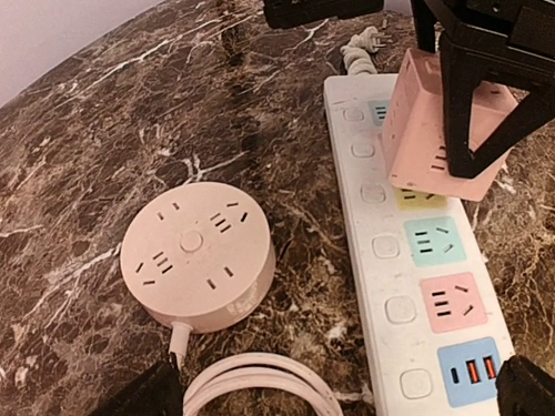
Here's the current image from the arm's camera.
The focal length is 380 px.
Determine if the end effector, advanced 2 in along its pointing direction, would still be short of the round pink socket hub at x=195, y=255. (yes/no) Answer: Yes
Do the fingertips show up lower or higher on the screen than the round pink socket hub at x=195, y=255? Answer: Lower
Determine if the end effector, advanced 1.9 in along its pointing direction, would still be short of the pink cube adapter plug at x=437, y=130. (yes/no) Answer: Yes
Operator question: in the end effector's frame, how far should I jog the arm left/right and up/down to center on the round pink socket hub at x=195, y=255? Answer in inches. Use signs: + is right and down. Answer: -3.5, 1.6
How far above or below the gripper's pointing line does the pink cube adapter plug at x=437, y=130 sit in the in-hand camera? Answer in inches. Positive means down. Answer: -1.5
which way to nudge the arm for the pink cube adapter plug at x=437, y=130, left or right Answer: right
